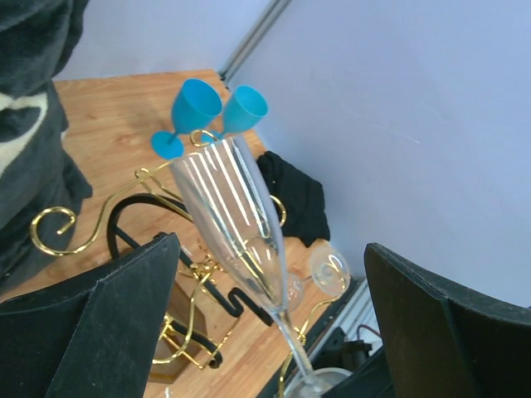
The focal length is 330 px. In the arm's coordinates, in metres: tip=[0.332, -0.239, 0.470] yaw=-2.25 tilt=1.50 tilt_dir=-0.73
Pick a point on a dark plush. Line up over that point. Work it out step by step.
Dark plush: pixel (41, 178)
Going straight down, the gripper lands at: (85, 361)
Offset right in the picture ~ -0.120 m
Offset up in the picture ~ 0.119 m
Picture right, in the arm's axes = (cos(yaw), sin(yaw)) = (cos(-2.25), sin(-2.25)) = (-0.628, -0.778)
Picture up, in the arm's axes = (-sin(yaw), cos(yaw)) = (0.778, -0.628)
Move = offset right * picture right + offset up * picture up = -0.120 * (-0.628, -0.778) + 0.119 * (0.778, -0.628) = (0.168, 0.019) m
Target = tip + move = (0.332, -0.239) + (0.168, 0.019) = (0.500, -0.220) m
Distance to move = sqrt(0.168**2 + 0.019**2) = 0.169 m
Lined up already (within 0.02 m)? 0.169 >= 0.02, so no
